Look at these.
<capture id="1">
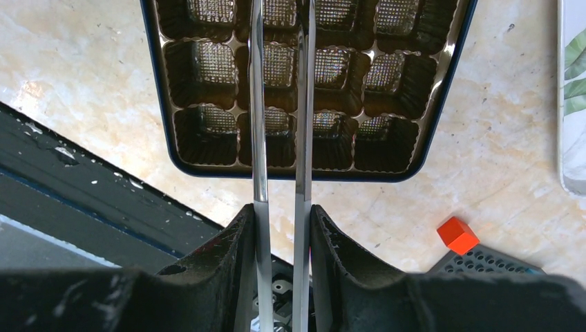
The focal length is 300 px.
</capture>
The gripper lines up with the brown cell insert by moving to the right.
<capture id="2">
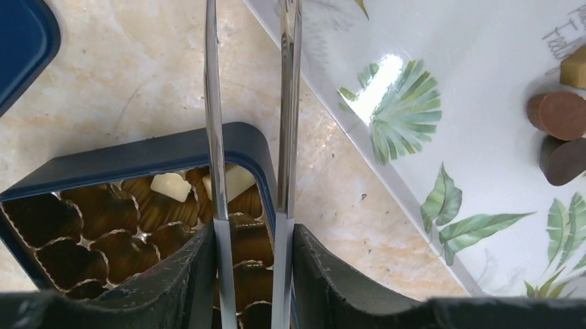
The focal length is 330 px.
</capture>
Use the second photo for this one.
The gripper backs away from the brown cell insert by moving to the right.
